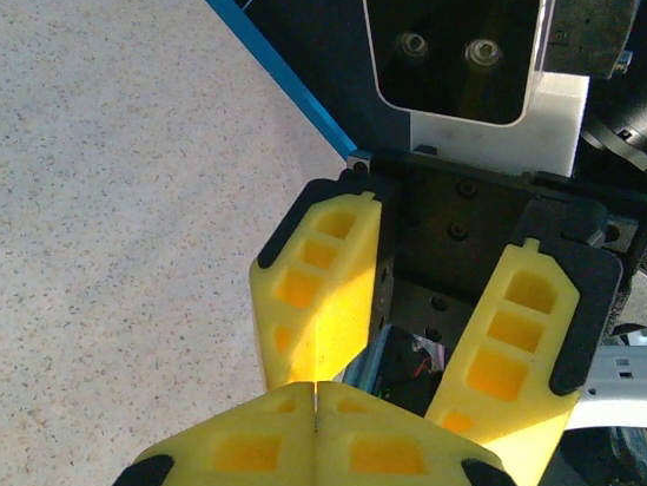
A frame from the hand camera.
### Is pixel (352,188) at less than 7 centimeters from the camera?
No

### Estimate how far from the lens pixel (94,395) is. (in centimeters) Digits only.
28.1

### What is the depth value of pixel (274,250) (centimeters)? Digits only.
13.1

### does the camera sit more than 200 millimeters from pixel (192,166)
Yes

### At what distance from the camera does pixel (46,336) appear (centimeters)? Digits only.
27.4

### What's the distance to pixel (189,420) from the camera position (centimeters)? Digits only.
31.8

